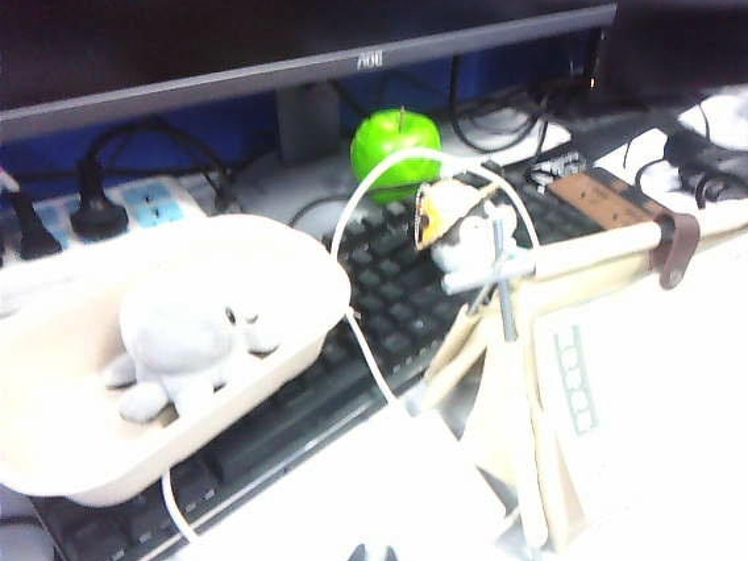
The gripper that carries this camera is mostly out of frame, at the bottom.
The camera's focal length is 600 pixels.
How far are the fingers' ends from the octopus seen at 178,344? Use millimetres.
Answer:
227
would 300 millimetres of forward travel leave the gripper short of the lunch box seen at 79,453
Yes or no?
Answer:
no
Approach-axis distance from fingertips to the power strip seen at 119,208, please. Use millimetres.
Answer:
366
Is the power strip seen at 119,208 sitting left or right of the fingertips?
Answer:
left
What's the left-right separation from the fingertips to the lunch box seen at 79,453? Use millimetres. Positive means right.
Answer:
-165
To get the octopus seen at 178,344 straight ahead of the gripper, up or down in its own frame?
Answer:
down
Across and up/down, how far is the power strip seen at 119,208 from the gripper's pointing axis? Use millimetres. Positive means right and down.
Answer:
-229, 69
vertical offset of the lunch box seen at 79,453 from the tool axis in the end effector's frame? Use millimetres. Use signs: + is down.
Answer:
123
